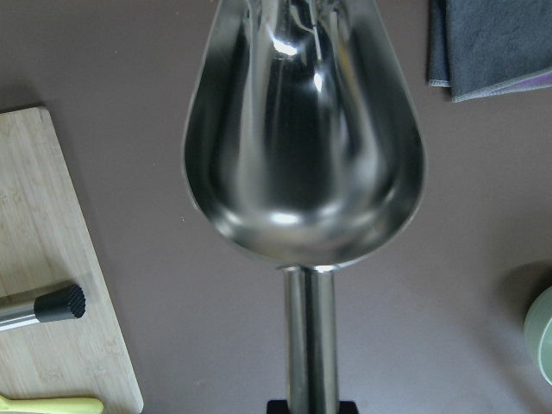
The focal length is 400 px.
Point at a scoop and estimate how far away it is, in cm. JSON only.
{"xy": [304, 153], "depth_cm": 11.8}
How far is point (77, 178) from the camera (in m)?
0.38
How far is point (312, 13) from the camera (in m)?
0.12
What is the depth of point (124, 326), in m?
0.42
